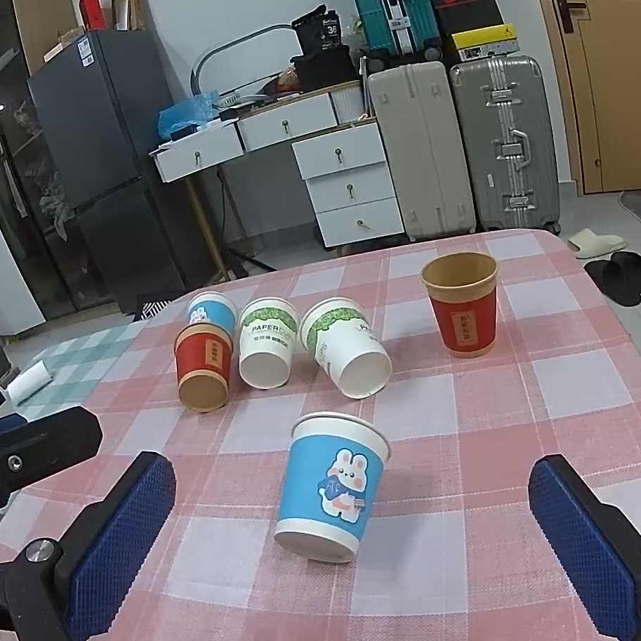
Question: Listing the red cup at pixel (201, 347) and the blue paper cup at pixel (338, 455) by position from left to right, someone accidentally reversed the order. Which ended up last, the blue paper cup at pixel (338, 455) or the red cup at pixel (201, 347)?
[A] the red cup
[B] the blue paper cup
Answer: A

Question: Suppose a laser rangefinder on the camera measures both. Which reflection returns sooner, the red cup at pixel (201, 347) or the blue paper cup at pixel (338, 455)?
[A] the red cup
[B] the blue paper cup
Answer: B

